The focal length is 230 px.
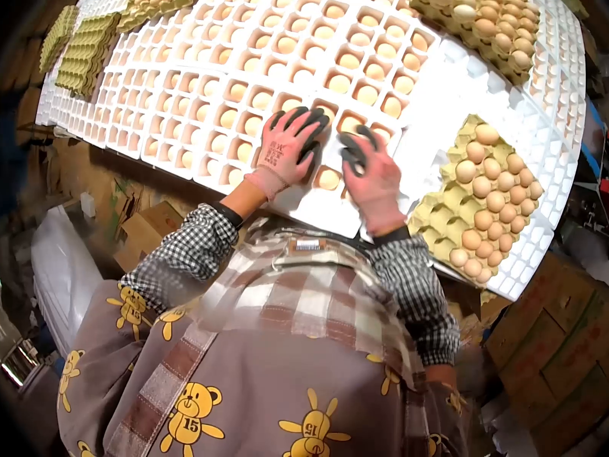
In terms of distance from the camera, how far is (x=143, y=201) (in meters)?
1.358

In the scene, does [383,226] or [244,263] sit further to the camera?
[383,226]

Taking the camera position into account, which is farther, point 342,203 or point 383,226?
point 342,203

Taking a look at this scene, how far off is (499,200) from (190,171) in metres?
0.639

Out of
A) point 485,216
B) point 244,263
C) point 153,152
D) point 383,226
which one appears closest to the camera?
point 244,263

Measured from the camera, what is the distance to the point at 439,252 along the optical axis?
42.0cm

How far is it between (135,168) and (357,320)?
2531mm

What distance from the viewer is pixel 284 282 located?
0.202 metres

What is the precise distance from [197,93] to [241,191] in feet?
0.878

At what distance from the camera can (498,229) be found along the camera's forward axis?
1.192 ft

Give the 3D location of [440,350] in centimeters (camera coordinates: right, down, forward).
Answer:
(17.5, 16.1, 23.7)

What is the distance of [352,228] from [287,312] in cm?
30.0

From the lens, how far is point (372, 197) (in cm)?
31.9

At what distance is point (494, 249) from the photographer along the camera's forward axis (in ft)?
1.247

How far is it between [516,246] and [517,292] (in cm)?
16.7

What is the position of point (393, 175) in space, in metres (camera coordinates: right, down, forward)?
(0.128, -0.077, 0.315)

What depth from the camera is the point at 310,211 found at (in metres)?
0.445

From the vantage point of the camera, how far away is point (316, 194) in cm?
43.5

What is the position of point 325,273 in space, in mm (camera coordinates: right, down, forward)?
(21, 47, 239)

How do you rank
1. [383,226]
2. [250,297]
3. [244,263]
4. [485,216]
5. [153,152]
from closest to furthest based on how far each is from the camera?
[250,297] → [244,263] → [383,226] → [485,216] → [153,152]

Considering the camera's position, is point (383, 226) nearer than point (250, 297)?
No

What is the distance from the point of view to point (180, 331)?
0.496 feet

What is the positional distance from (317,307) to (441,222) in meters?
0.334
